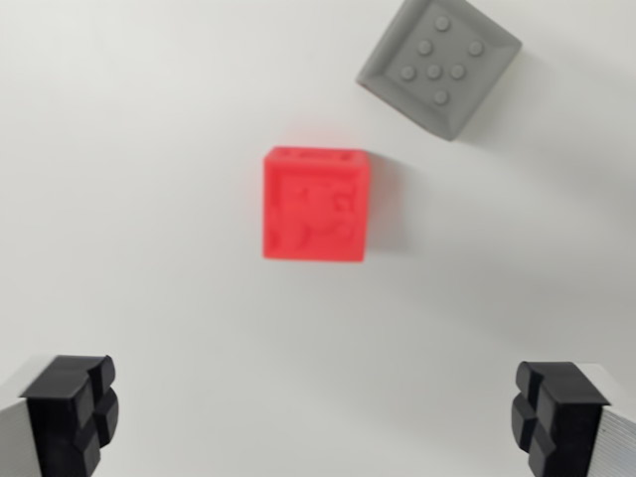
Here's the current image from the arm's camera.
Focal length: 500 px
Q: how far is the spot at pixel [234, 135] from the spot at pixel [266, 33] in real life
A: About 6.0 centimetres
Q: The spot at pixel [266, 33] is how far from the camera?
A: About 28.4 centimetres
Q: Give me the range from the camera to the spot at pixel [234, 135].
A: About 30.0 centimetres
